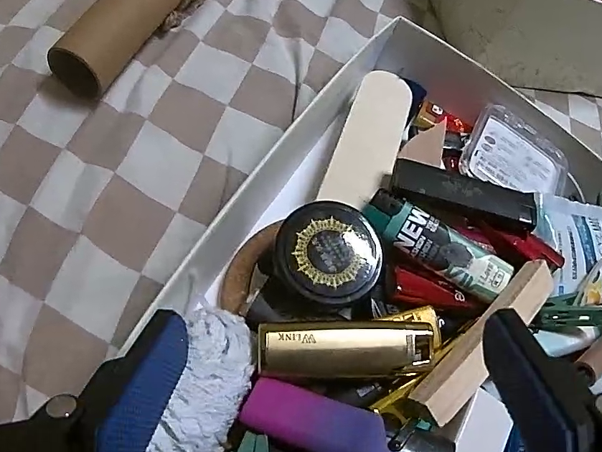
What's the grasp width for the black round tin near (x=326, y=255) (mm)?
Approximately 46 millimeters.
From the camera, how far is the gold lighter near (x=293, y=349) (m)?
Approximately 0.159 meters.
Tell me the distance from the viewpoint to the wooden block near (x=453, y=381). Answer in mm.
Approximately 162 millimeters.
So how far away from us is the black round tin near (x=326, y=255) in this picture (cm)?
Approximately 18.2 centimeters.
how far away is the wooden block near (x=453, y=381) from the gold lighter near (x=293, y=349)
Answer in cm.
Approximately 6.5 centimeters.
